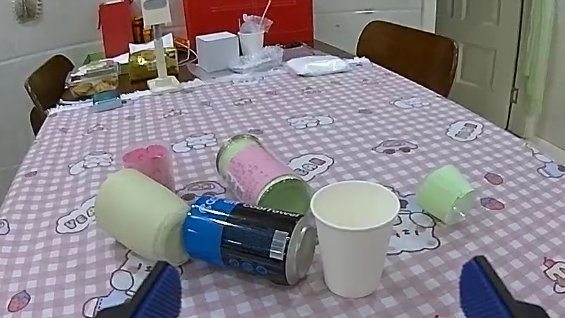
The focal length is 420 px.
Input: Would pushing the pink cup at pixel (149,163) to the left, as seen from the camera, move it toward the small green cup at pixel (444,194)?
Output: no
Input: Sweeping the white paper cup at pixel (357,238) away from the pale green cup at pixel (140,216) means moving it which way in the image, right or left?
Output: right
Input: Supposing the image were spun a quarter turn four times, would the pink cup at pixel (149,163) lie to the right or left of the small green cup at pixel (444,194)?
Output: left
